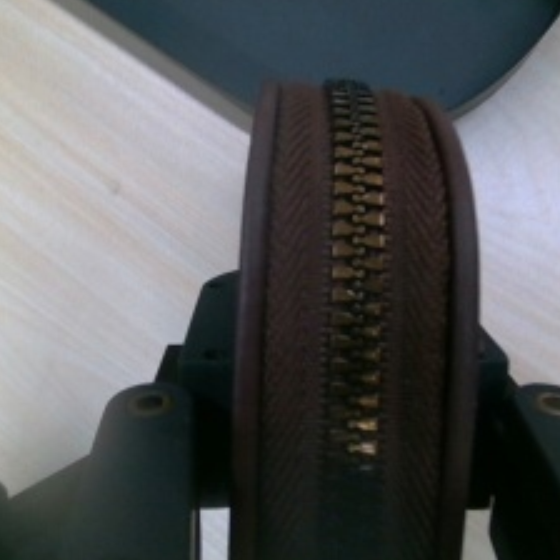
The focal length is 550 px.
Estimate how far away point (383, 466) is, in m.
0.068
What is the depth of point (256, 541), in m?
0.073
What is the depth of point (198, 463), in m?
0.069
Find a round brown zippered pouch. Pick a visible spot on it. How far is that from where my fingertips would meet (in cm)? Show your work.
Where the fingertips would meet: pixel (314, 313), depth ≈ 11.2 cm
Round brown zippered pouch: pixel (358, 263), depth ≈ 6.6 cm
Forward = object depth - fingertip depth = 6.6 - 11.2 = -4.6 cm
Right of the fingertips ≈ 0.2 cm
Down from the fingertips ≈ -0.9 cm
Total distance = √(forward² + right² + down²) = √((-4.6)² + 0.2² + (-0.9)²) = 4.7 cm
